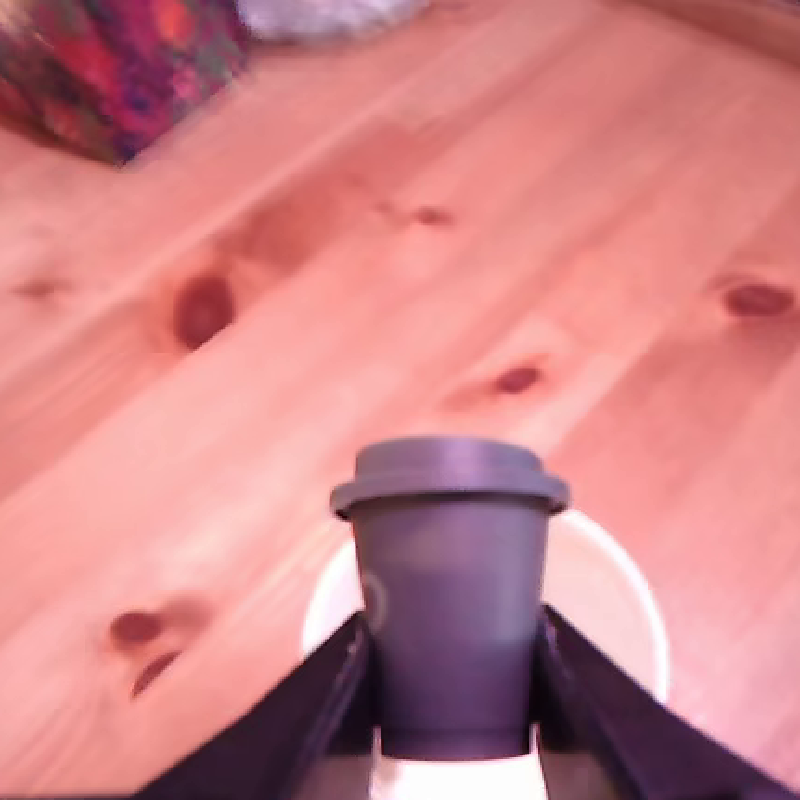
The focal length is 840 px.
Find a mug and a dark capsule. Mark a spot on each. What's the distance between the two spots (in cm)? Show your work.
Mug: pixel (619, 581), depth: about 20.1 cm
Dark capsule: pixel (448, 594), depth: about 11.1 cm
Difference in the image plane: about 4.6 cm
Depth difference = 20.1 - 11.1 = 9.0 cm
Total distance = sqrt(difference in the image plane^2 + depth difference^2) = sqrt(4.6^2 + 9.0^2) = 10.1 cm
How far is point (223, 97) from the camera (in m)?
0.44
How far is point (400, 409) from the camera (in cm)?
32.5
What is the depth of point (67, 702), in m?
0.27
